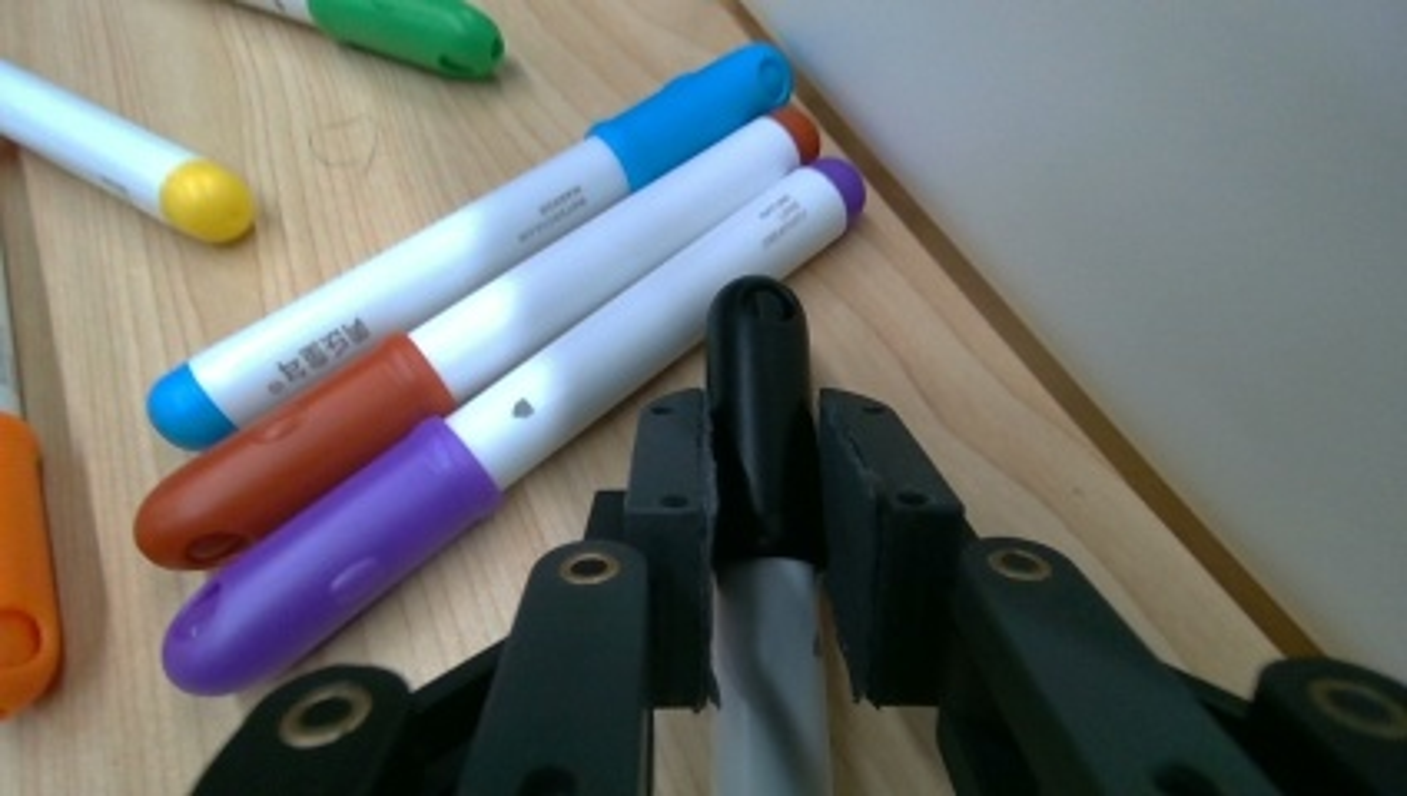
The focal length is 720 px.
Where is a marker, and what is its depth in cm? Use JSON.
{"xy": [267, 363], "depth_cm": 11.5}
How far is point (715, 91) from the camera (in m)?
0.143
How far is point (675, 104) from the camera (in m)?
0.140
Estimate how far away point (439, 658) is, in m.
0.106
